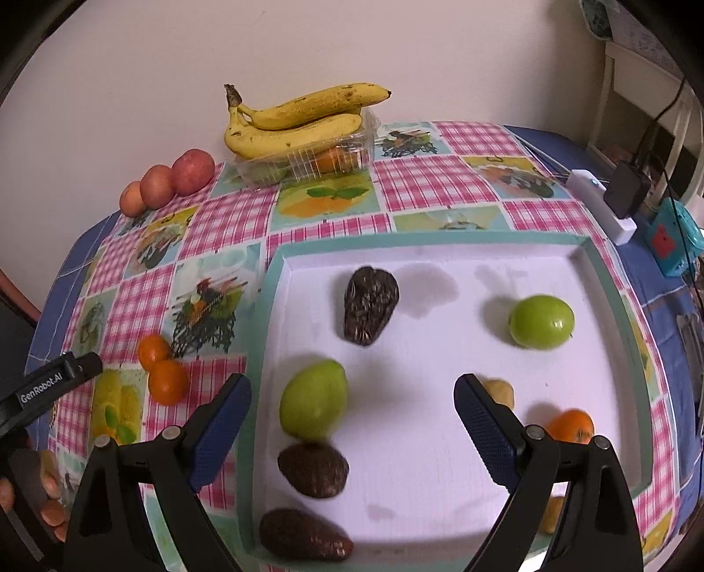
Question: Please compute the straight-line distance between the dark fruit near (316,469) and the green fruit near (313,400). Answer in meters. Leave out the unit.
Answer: 0.039

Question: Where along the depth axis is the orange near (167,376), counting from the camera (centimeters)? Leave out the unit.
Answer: 16.8

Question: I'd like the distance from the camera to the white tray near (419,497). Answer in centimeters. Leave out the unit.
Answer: 12.9

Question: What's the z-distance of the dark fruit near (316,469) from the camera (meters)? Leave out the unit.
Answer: 0.124

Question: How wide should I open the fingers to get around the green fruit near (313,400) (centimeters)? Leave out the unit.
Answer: 3.6

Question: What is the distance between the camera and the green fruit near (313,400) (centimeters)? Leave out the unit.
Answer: 13.8

